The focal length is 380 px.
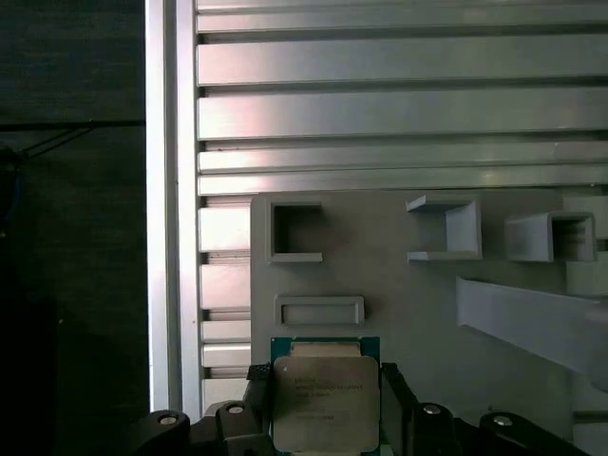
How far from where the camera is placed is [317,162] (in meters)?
0.269

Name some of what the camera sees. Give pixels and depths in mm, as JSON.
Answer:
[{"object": "grey fixture plate", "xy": [418, 286], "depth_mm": 258}, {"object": "cpu", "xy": [325, 404], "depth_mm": 149}, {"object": "shallow rectangular pocket", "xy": [319, 311], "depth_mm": 249}, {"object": "slatted aluminium table", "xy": [379, 105], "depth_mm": 271}, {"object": "slanted grey post", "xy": [523, 318], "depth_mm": 182}]

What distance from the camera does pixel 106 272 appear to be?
3.599 ft

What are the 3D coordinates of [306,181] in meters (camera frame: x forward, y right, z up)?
(0.268, 0.003, 0.036)

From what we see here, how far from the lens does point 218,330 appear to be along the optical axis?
264 mm

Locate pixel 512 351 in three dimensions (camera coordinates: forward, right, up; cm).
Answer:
(25.7, 14.5, -8.3)

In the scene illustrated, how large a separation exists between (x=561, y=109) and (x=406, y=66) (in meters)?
0.117

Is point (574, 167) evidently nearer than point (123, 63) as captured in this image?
Yes

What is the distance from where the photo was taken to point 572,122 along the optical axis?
270 mm

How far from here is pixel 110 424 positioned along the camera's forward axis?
1069 millimetres

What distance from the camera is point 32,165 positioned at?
1122mm

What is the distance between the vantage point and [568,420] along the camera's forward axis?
0.255 metres

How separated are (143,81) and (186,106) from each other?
1.022 m

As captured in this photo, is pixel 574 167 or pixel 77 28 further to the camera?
pixel 77 28

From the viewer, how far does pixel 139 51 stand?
3.751 ft

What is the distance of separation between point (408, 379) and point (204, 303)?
0.492 feet

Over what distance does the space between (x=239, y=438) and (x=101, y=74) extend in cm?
132.1
